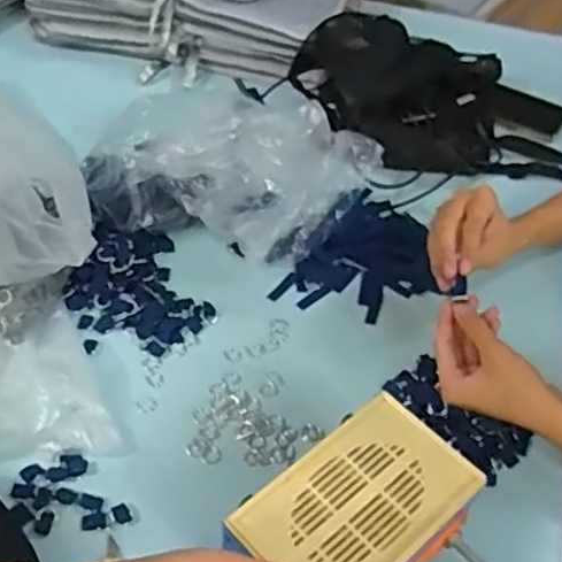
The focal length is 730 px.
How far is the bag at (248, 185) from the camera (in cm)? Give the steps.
Opposite edges: (108, 125), (360, 189)
Real size ≈ 30.5 cm
Apparent size = √((360 − 108)² + (189 − 125)²) = 260 px
Distance from the camera = focal length × real size / apparent size = 730 × 30.5 / 260 = 85.6 cm
